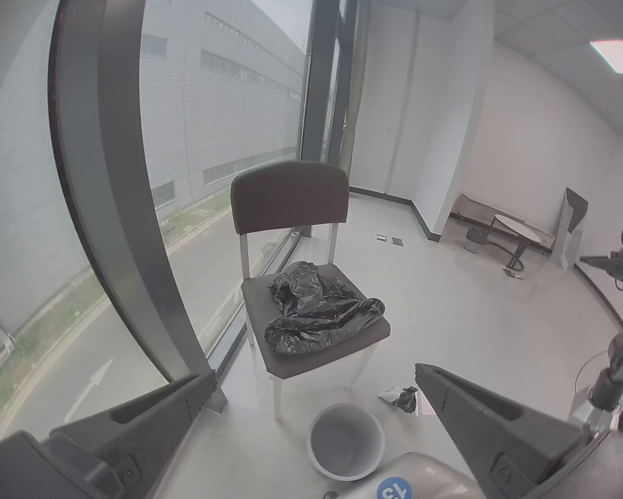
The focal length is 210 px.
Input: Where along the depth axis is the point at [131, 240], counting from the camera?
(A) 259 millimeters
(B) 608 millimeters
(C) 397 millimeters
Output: A
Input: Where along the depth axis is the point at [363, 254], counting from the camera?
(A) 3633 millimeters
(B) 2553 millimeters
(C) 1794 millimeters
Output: C
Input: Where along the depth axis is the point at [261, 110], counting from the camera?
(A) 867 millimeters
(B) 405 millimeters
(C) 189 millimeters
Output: A
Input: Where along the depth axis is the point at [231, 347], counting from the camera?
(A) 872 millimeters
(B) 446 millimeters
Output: A
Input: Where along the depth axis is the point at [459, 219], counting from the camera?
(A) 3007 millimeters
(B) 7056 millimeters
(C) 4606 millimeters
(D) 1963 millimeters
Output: A
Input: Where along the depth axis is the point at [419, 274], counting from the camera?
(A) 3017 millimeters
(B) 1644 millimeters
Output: B
